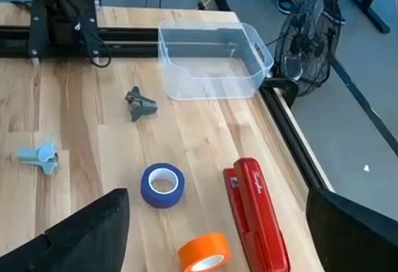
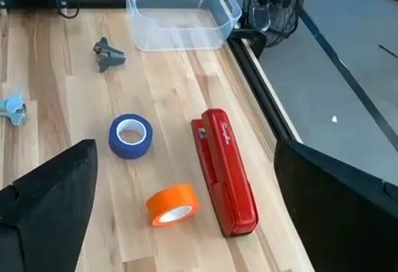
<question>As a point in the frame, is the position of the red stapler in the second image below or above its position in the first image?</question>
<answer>Above</answer>
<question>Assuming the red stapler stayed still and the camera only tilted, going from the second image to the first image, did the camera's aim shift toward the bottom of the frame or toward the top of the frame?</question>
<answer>Toward the top of the frame</answer>
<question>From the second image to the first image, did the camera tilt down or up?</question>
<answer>Up</answer>
